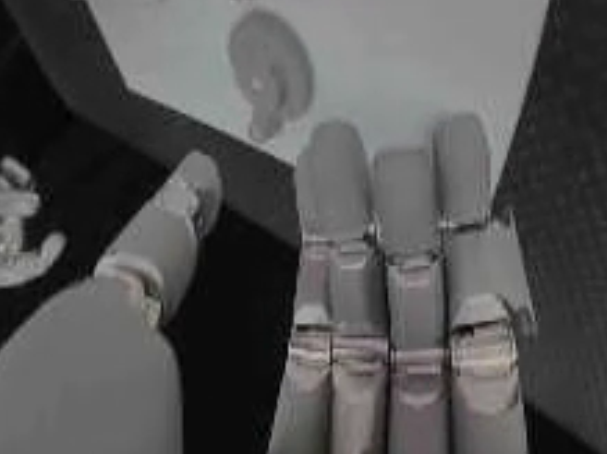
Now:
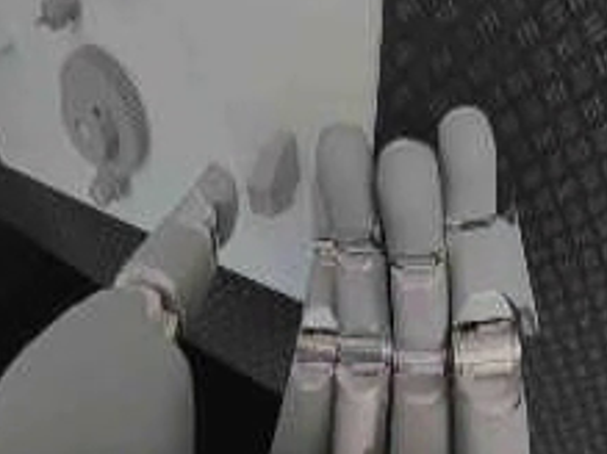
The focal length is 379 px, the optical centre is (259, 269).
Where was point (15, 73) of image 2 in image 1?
[167, 19]
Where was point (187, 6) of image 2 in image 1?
[375, 6]
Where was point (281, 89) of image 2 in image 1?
[449, 86]
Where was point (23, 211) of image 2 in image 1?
[149, 133]
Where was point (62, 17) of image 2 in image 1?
out of view
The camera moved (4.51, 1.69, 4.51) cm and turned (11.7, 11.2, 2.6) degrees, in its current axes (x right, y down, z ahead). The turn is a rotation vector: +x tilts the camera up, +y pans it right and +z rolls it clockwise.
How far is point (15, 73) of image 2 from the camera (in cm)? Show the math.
Same point in image 1: (167, 19)
Lens distortion: too large to triangulate
Estimated depth ≈ 22.2 cm
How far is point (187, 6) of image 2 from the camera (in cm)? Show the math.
Same point in image 1: (375, 6)
Lens distortion: too large to triangulate
Estimated depth ≈ 13.2 cm
